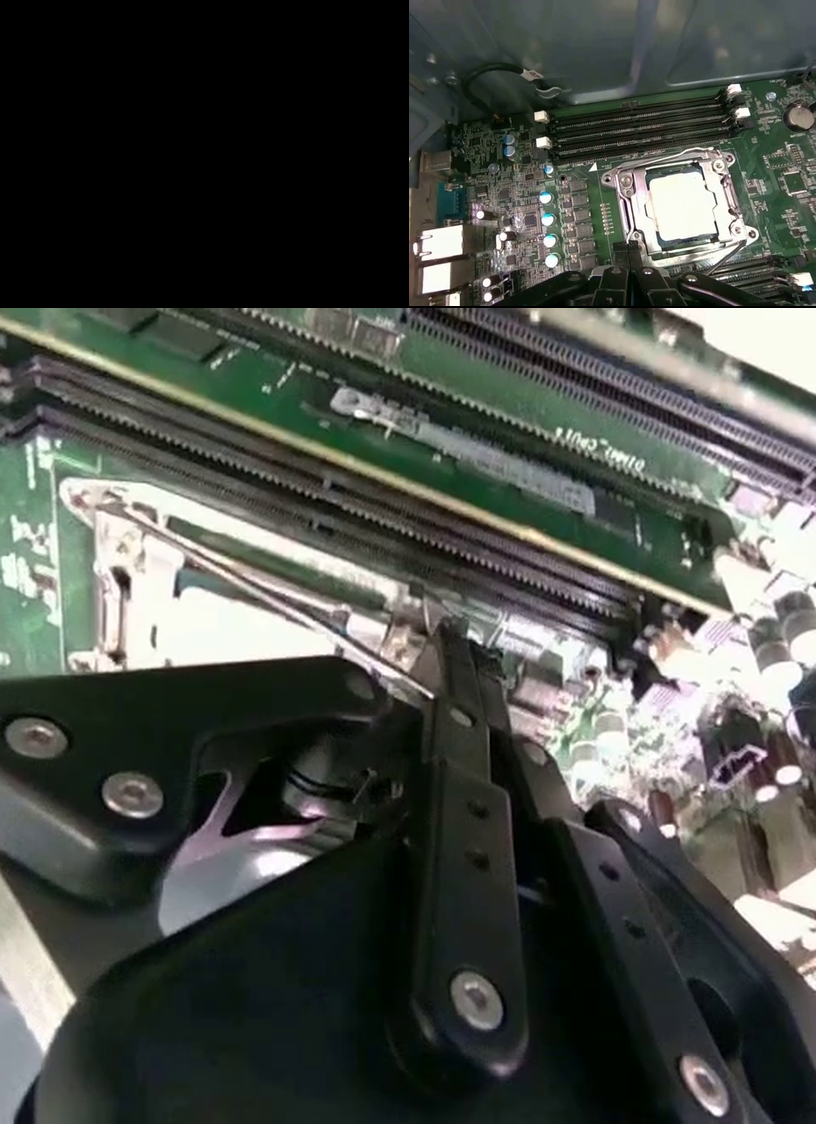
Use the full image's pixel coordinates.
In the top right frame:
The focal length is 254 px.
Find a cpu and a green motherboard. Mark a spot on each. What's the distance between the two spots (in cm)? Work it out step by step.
Cpu: at (684, 206), depth ≈ 17.3 cm
Green motherboard: at (581, 204), depth ≈ 17.4 cm
Offset in the image plane ≈ 7.1 cm
Depth offset = 17.4 - 17.3 = 0.1 cm
Total distance = √(offset in the image plane² + depth offset²) = √(7.1² + 0.1²) = 7.1 cm
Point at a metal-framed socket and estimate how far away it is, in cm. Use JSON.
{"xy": [628, 191], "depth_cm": 18.0}
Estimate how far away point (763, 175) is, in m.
0.189
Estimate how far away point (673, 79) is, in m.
0.193
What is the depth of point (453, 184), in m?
0.178
